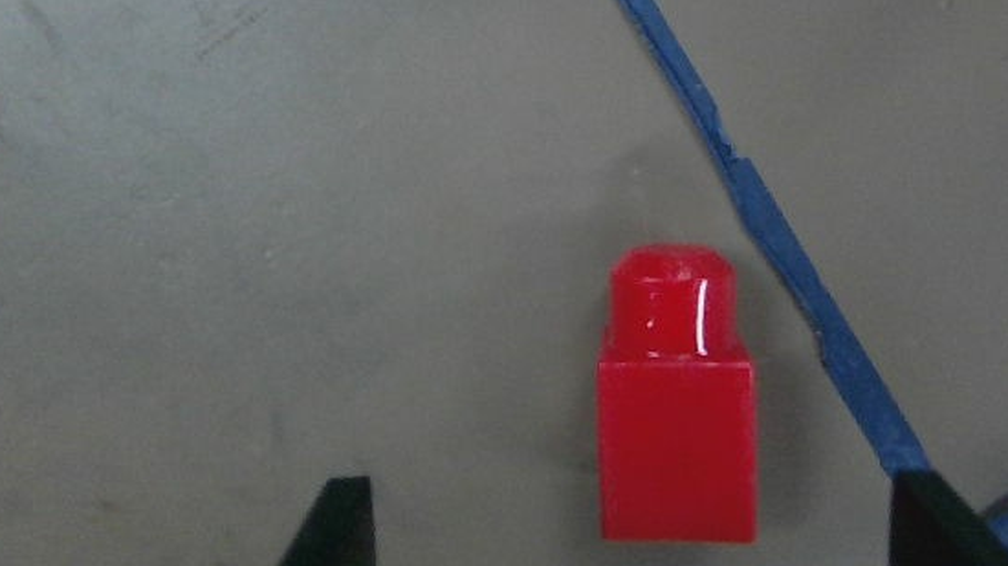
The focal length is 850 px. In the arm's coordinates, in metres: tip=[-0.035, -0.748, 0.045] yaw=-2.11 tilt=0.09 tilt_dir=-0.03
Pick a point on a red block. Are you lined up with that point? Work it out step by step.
Red block: at (677, 414)
Going straight down, the gripper lands at: (626, 474)
Gap right in the picture ≈ 0.010 m
Gap up in the picture ≈ 0.012 m
Picture right, in the arm's axes = (cos(yaw), sin(yaw)) = (cos(-2.11), sin(-2.11)) = (-0.513, -0.858)
Picture up, in the arm's axes = (-sin(yaw), cos(yaw)) = (0.858, -0.513)
Move = gap right · picture right + gap up · picture up = 0.010 · (-0.513, -0.858) + 0.012 · (0.858, -0.513) = (0.005, -0.015) m
New position = tip + move = (-0.035, -0.748) + (0.005, -0.015) = (-0.030, -0.763) m
Distance to move = √(0.005² + (-0.015)²) = 0.016 m
Lined up (within 0.02 m)? 0.016 < 0.02, so yes
